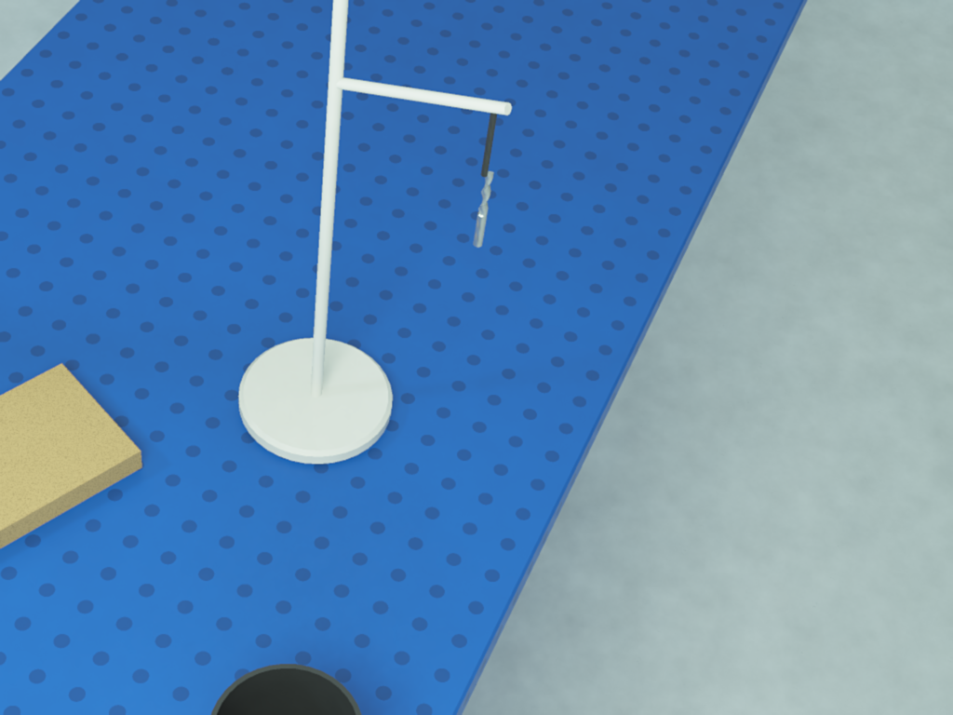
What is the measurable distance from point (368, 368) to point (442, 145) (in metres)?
0.262

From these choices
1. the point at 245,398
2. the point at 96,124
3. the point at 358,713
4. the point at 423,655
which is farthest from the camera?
the point at 96,124

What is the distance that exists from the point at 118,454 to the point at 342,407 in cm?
15.8

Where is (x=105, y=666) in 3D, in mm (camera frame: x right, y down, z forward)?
(-230, 191, 1059)

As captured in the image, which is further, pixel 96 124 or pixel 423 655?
pixel 96 124

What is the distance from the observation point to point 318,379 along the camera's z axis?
118.3 centimetres

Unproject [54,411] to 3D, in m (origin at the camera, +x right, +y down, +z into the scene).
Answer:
(-0.286, 0.036, 1.157)

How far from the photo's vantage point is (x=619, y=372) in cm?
126.3

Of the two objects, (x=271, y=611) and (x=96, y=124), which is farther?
(x=96, y=124)

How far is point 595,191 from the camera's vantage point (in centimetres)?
138.7

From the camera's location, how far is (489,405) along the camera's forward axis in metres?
1.229

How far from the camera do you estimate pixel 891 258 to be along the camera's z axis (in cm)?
227.8

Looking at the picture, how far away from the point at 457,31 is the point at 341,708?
28.41 inches

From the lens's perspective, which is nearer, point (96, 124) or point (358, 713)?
point (358, 713)

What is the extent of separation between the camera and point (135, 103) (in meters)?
1.394

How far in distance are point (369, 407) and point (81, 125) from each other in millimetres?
371

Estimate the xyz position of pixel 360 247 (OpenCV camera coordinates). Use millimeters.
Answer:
(-89, -85, 1317)

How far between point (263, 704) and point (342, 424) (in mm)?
251

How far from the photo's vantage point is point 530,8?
1533 millimetres

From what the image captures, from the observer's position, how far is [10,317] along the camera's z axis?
4.044 ft

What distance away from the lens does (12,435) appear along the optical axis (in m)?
1.140

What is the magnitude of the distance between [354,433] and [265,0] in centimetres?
49.5

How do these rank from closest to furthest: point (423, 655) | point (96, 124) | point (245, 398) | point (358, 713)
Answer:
point (358, 713) < point (423, 655) < point (245, 398) < point (96, 124)
